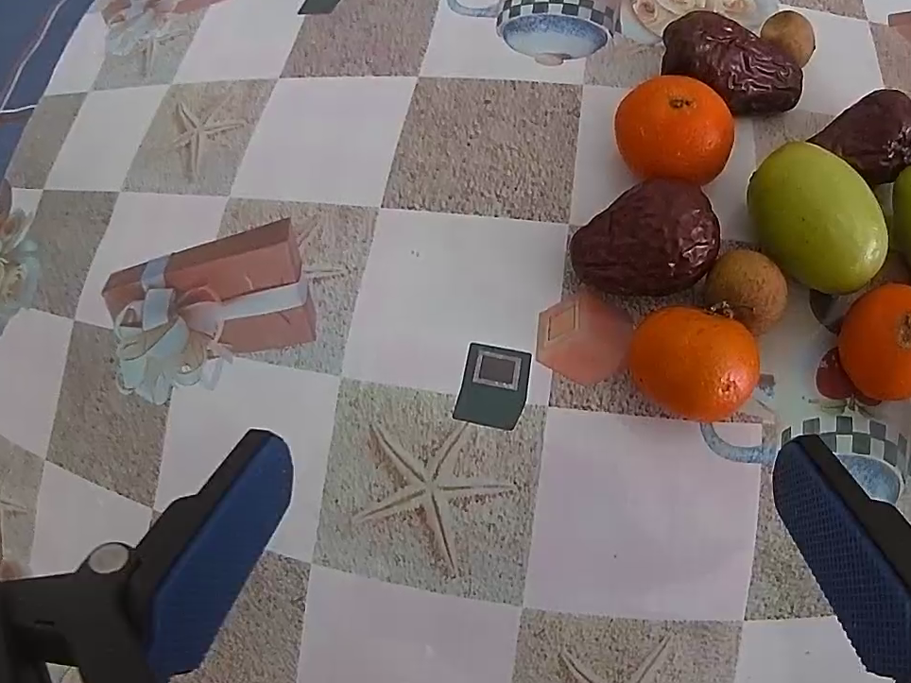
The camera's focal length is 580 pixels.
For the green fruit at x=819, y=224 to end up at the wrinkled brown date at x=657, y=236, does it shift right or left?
Left

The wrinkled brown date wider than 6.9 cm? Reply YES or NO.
NO

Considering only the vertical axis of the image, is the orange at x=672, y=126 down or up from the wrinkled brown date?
Up

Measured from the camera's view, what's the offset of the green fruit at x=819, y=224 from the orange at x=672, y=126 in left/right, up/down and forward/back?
Right by 4.1 cm, then down by 3.1 cm, then back by 1.5 cm

